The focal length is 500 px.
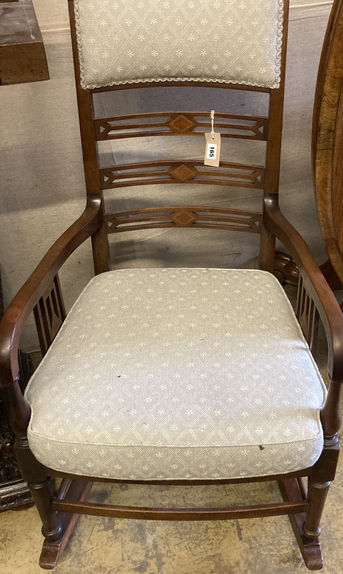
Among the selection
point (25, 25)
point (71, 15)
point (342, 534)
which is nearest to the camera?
point (25, 25)

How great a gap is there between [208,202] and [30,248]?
1.88ft

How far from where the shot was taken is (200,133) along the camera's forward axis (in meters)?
1.20

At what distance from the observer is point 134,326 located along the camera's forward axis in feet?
3.51

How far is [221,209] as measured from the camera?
1.30 metres

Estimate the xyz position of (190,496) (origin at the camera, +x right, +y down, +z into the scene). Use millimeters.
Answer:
(50, 553, 1344)

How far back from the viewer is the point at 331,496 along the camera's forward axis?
133 cm

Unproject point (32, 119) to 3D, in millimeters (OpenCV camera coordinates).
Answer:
(-368, -445, 1320)

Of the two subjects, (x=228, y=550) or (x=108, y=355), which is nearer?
(x=108, y=355)

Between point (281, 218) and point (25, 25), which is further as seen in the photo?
point (281, 218)

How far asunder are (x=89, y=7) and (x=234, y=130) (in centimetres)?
57

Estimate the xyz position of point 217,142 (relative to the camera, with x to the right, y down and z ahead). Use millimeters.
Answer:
(111, -346, 1199)

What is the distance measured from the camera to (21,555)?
123 cm

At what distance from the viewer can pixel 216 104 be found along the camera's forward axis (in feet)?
4.63

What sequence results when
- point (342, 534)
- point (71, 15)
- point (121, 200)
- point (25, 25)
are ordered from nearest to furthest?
point (25, 25) < point (71, 15) < point (342, 534) < point (121, 200)

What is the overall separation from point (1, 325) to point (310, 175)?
1.15 m

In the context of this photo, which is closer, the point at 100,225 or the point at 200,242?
the point at 100,225

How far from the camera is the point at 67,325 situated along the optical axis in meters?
1.11

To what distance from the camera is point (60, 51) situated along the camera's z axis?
1.24 m

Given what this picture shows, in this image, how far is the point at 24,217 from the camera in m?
1.47

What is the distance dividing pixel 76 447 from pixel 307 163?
1.16m

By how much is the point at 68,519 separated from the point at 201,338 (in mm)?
600

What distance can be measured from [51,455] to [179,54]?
2.83ft
